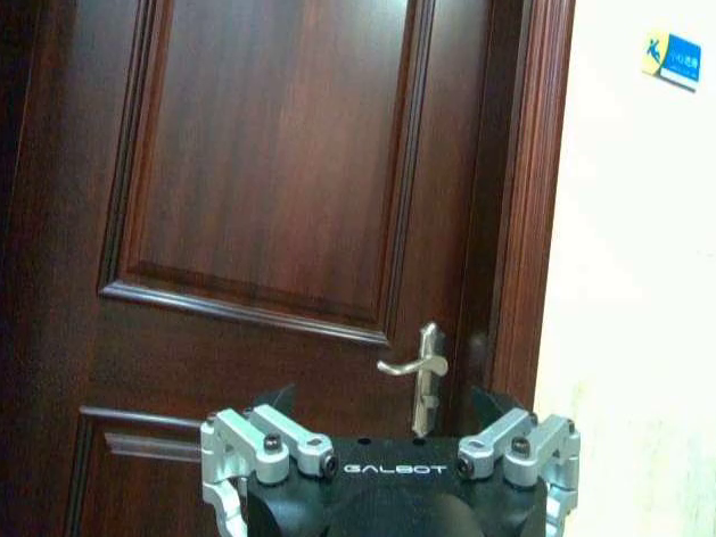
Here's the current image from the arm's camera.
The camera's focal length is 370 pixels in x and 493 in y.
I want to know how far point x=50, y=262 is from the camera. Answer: 521 millimetres from the camera.
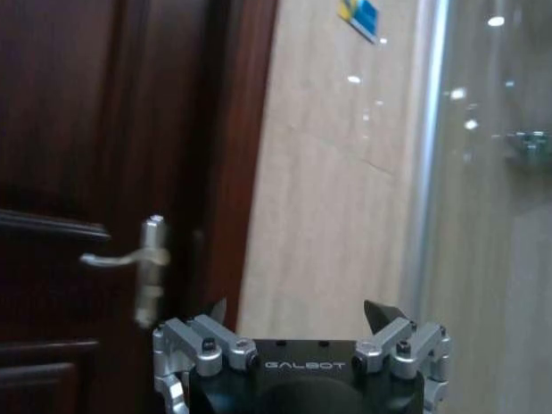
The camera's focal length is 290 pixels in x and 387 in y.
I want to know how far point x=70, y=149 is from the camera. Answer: 441 millimetres from the camera.
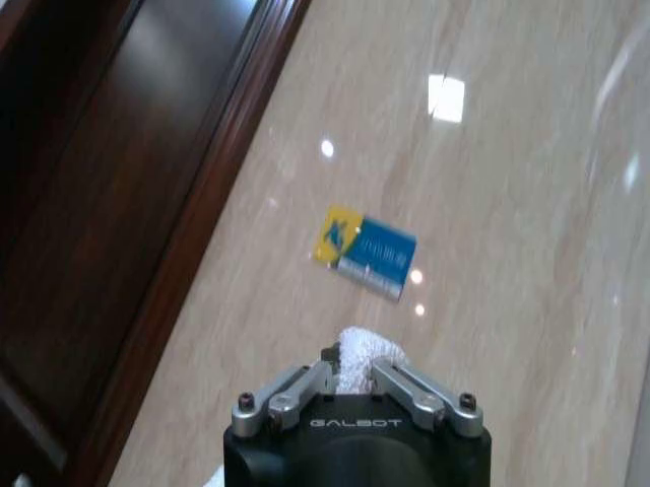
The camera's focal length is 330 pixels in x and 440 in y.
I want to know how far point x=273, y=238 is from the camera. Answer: 445 millimetres from the camera.
